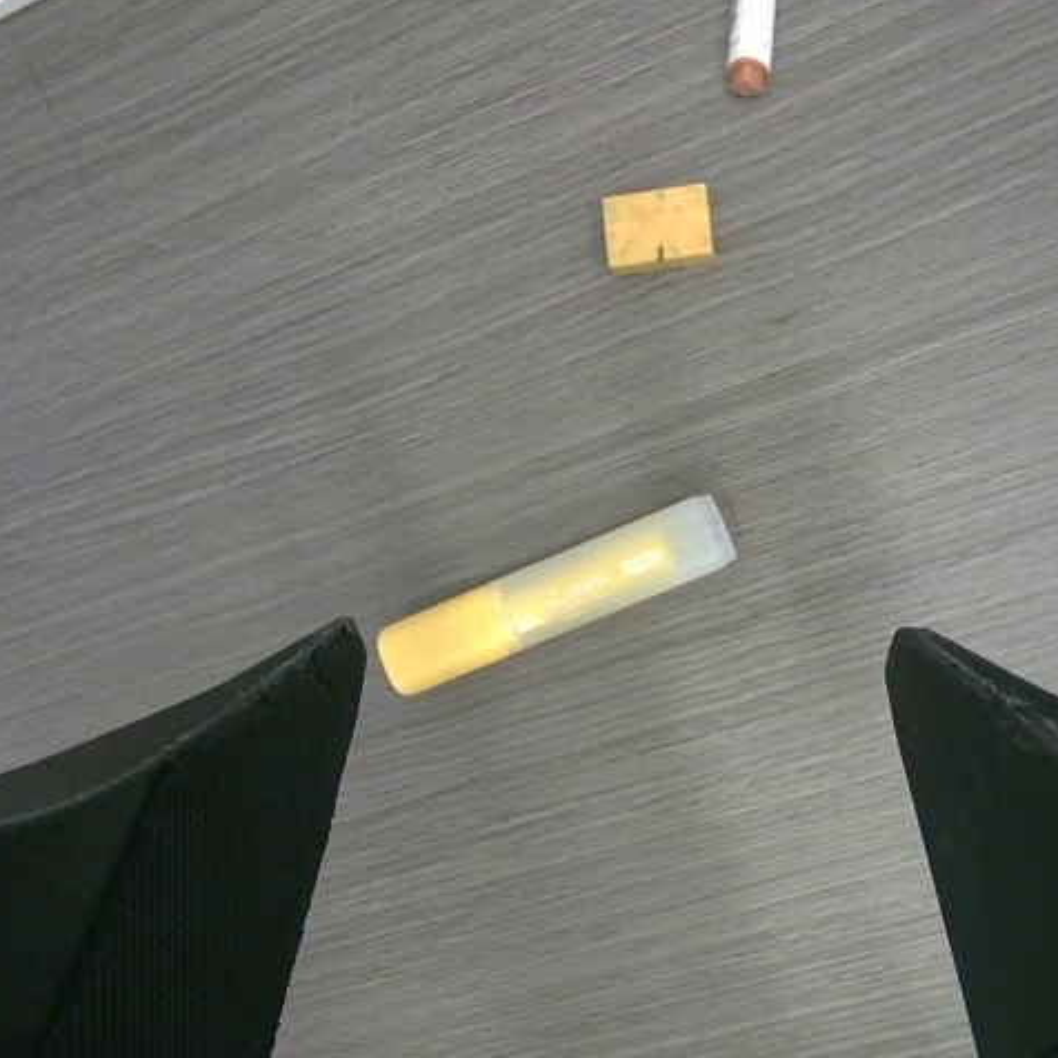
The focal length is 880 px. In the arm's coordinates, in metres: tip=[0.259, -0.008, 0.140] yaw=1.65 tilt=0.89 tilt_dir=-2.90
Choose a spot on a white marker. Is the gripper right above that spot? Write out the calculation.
White marker: at (752, 30)
Where the gripper would land: (719, 586)
Offset right in the image ≈ 0.012 m
Offset up in the image ≈ 0.167 m
Image right, in the arm's axes = (cos(yaw), sin(yaw)) = (cos(1.65), sin(1.65)) = (-0.079, 0.997)
Image up, in the arm's axes = (-sin(yaw), cos(yaw)) = (-0.997, -0.079)
Move = offset right * image right + offset up * image up = 0.012 * (-0.079, 0.997) + 0.167 * (-0.997, -0.079) = (-0.167, -0.001) m
New position = tip + move = (0.259, -0.008) + (-0.167, -0.001) = (0.092, -0.009) m
Length of the move = sqrt((-0.167)^2 + (-0.001)^2) = 0.167 m
Lined up (within 0.02 m)? 0.167 >= 0.02, so no
